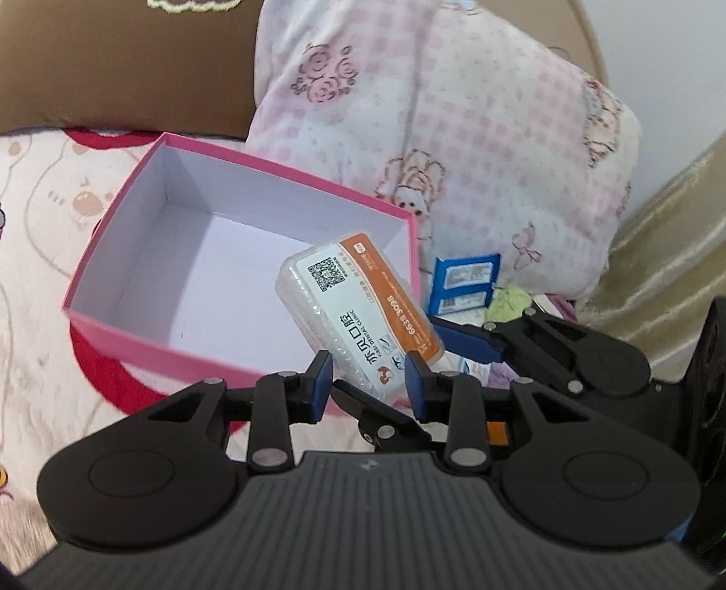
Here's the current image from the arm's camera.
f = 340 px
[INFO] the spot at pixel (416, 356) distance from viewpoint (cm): 14
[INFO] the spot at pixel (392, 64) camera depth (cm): 33
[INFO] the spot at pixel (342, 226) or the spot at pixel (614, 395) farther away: spot at pixel (342, 226)
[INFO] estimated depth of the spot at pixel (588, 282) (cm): 53
